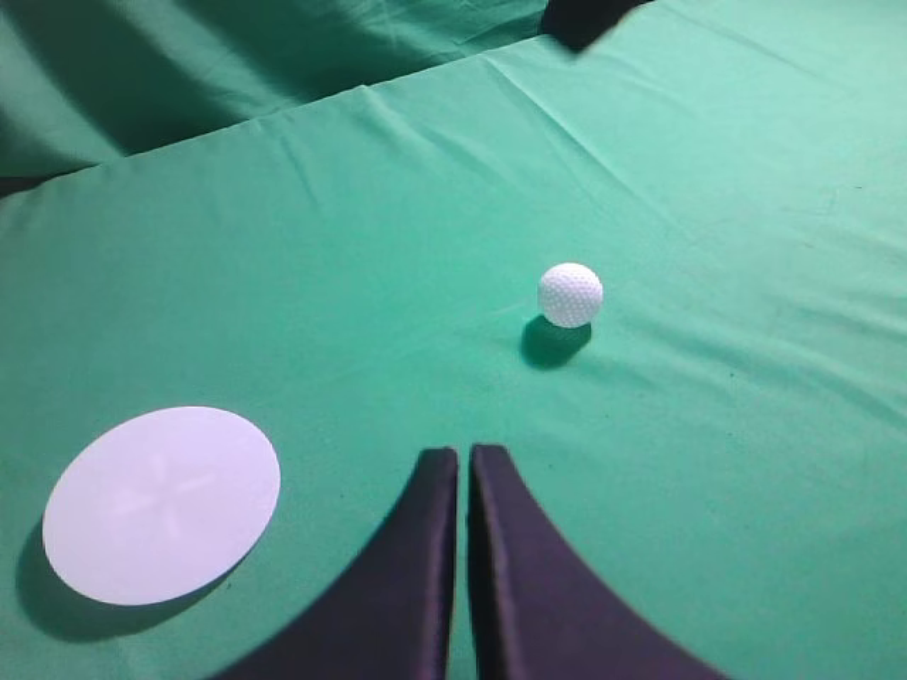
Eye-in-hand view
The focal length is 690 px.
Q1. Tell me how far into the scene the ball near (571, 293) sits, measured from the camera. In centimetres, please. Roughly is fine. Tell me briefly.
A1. The estimated depth of the ball near (571, 293) from the camera is 35 cm.

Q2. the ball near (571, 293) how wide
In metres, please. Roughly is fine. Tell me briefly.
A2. In reality, the ball near (571, 293) is 0.03 m wide.

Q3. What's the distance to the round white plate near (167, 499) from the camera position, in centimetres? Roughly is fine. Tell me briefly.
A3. The round white plate near (167, 499) is at a depth of 31 cm.

